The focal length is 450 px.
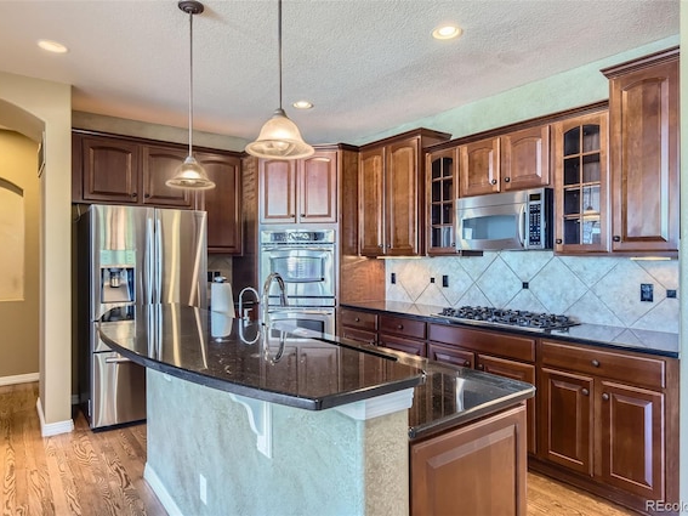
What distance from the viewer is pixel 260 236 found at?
4.51 m

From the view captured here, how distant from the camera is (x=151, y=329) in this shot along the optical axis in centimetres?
180

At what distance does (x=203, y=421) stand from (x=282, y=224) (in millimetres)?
2711

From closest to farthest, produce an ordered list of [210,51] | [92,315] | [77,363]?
[210,51]
[92,315]
[77,363]

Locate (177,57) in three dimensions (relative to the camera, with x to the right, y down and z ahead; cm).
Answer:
(-111, -133, 295)

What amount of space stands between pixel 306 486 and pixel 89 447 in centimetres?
275

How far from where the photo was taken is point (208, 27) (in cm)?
257

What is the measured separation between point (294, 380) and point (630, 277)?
2.70 metres

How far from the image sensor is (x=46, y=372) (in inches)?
134

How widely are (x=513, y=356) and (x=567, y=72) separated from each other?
6.78ft

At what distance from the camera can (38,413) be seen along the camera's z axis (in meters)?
3.90

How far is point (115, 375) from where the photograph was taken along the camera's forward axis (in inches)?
142

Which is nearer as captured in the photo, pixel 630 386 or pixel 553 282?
pixel 630 386

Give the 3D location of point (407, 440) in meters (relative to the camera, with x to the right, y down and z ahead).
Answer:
(0.16, 0.47, 1.15)

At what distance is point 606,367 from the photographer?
2483 mm

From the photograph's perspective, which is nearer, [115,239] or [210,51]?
[210,51]

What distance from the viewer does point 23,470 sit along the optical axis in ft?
9.47

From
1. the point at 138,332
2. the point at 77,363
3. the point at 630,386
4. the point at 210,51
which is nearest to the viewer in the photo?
the point at 138,332

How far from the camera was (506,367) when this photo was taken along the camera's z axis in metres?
2.95

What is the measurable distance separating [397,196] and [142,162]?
2.37 m

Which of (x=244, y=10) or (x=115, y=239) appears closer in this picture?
(x=244, y=10)

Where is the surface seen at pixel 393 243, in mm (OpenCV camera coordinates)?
(465, -136, 4185)

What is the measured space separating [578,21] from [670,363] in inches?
75.3
